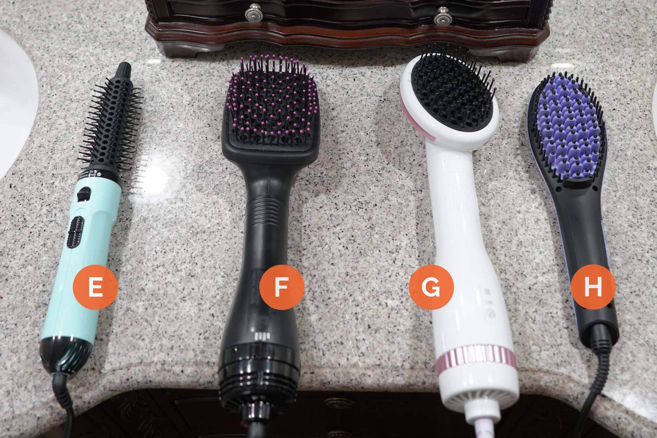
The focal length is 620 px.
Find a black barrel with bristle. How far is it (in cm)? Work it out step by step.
Pixel: (111, 126)
Edges: (101, 176), (125, 62)
Size in the image = sqrt((125 - 101)^2 + (176 - 62)^2) = 116 px
Actual size ≈ 12.2 cm
Depth = focal length * actual size / size in the image = 620 * 12.2 / 116 = 65.2 cm
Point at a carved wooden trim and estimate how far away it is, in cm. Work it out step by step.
Pixel: (339, 40)
Edges: (148, 33), (546, 36)
Size in the image = sqrt((546 - 148)^2 + (36 - 33)^2) = 398 px
Actual size ≈ 44.7 cm
Depth = focal length * actual size / size in the image = 620 * 44.7 / 398 = 69.6 cm
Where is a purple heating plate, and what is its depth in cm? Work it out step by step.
Pixel: (569, 128)
Edges: (559, 73), (578, 178)
Size in the image = sqrt((578 - 559)^2 + (178 - 73)^2) = 107 px
Actual size ≈ 10.7 cm
Depth = focal length * actual size / size in the image = 620 * 10.7 / 107 = 62.0 cm
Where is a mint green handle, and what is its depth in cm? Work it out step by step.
Pixel: (82, 257)
Edges: (63, 336), (103, 178)
Size in the image = sqrt((103 - 63)^2 + (336 - 178)^2) = 163 px
Actual size ≈ 14.9 cm
Depth = focal length * actual size / size in the image = 620 * 14.9 / 163 = 56.7 cm
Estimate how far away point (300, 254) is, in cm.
60.9
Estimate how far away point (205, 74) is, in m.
0.730
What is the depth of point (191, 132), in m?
0.684
